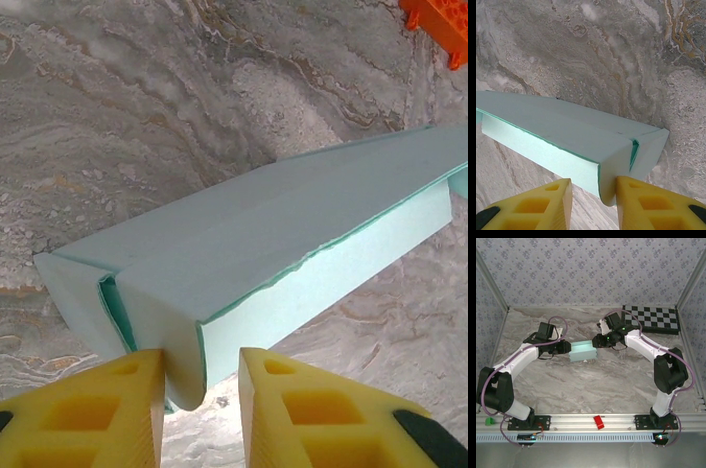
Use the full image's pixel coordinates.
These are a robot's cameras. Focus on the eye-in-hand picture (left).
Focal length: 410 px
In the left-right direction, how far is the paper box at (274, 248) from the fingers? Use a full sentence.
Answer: To line the gripper up with the paper box at (274, 248), it needs to move 1.8 cm to the right.
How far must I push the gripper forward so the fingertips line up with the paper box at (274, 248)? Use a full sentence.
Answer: The fingertips would draw even with the paper box at (274, 248) after a forward move of 1.8 cm.
